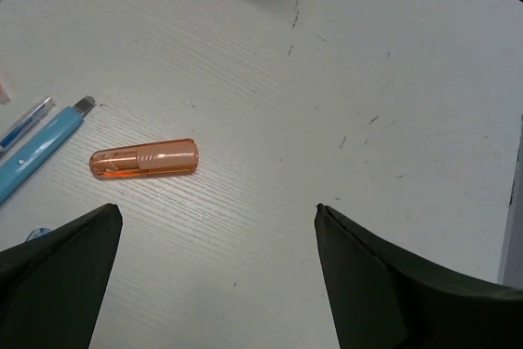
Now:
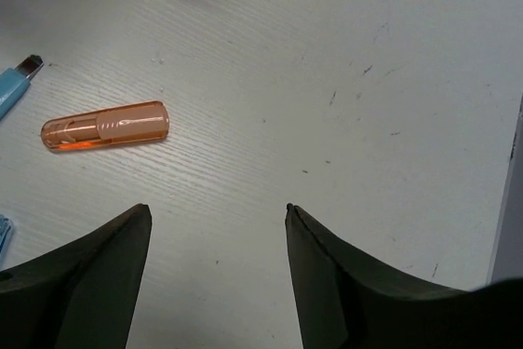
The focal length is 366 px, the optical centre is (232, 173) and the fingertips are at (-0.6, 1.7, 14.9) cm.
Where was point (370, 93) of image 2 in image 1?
[376, 140]
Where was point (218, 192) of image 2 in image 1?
[238, 221]
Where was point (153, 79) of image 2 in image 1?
[186, 120]
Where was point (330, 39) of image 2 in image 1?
[341, 92]
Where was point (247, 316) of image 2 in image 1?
[261, 337]
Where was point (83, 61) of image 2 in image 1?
[128, 103]
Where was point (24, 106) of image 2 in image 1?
[77, 138]
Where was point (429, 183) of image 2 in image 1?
[433, 223]
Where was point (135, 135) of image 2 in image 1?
[168, 167]
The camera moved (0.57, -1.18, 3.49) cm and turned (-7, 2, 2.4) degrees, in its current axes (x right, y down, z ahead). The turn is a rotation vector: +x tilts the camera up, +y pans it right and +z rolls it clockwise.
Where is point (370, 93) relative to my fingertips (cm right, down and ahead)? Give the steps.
In image 1: (376, 140)
Lens distortion: small
With the camera's turn undone = (376, 140) rotated by (7, -2, -2.4) degrees = (362, 89)
Disparity in x = 362 - 370 = -8 px, too small to triangulate
Depth ≈ 31.6 cm
Right of the camera = (x - centre x) * depth / focal length = (370 - 232) * 31.6 / 366 = 11.9 cm
Down from the camera = (y - centre y) * depth / focal length = (93 - 173) * 31.6 / 366 = -6.9 cm
Offset = (right, down, depth) - fingertips = (11.9, -6.9, 31.6) - (-0.6, 1.7, 14.9) = (12.5, -8.6, 16.7) cm
Between the fingers? no
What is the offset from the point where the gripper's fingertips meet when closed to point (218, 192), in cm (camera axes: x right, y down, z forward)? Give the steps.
In image 1: (238, 221)
Lens distortion: small
With the camera's turn undone = (238, 221) rotated by (7, -2, -2.4) degrees = (226, 176)
Disparity in y = 176 - 192 = -16 px
Pixels from centre = 176 - 173 = 3 px
Depth = (focal length * move down - pixels from centre * move ahead) / disparity = (366 * (-1.18) - 3 * 3.49) / (-16) = (-431.88 - 10.47) / (-16) = -442.35 / (-16) = 27.6 cm
Right of the camera = (x - centre x) * depth / focal length = (218 - 232) * 27.6 / 366 = -1.1 cm
Down from the camera = (y - centre y) * depth / focal length = (192 - 173) * 27.6 / 366 = 1.4 cm
Offset = (right, down, depth) - fingertips = (-1.1, 1.4, 27.6) - (-0.6, 1.7, 14.9) = (-0.5, -0.3, 12.7) cm
Between the fingers? no
